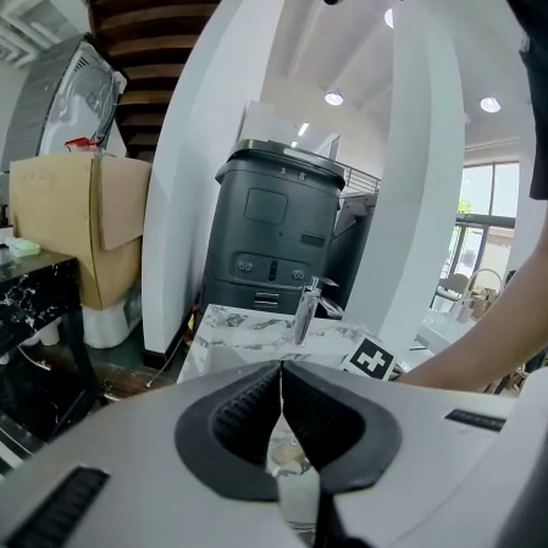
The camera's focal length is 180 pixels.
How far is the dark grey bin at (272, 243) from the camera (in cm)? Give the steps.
Physical span ≈ 50.9 cm
Opposite edges: (211, 230), (328, 246)
Apparent span = √((328 - 211)² + (246 - 230)²) = 118 px
Distance = focal length × physical span / apparent span = 180 × 50.9 / 118 = 77.6 cm
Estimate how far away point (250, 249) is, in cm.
72.4
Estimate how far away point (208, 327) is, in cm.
34.7
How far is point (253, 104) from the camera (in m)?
1.412
